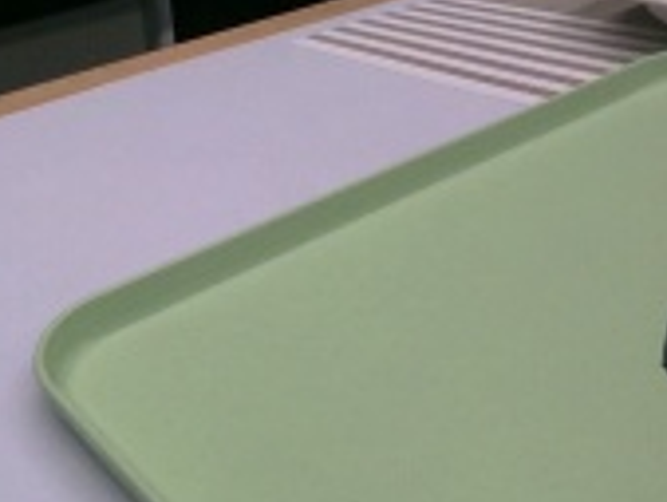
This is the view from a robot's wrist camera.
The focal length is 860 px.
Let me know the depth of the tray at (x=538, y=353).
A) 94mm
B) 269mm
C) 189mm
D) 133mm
B) 269mm
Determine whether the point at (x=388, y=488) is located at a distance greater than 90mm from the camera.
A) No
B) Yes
B) Yes
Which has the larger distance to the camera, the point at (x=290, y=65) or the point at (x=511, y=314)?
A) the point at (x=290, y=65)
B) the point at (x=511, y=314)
A) the point at (x=290, y=65)
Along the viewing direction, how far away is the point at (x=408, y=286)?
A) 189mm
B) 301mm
B) 301mm
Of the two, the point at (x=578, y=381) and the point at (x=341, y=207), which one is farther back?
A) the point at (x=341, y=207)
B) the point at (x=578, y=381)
A) the point at (x=341, y=207)
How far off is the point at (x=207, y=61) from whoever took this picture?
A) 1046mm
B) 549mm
B) 549mm
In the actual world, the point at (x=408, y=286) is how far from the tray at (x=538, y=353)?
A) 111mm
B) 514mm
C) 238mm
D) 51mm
D) 51mm
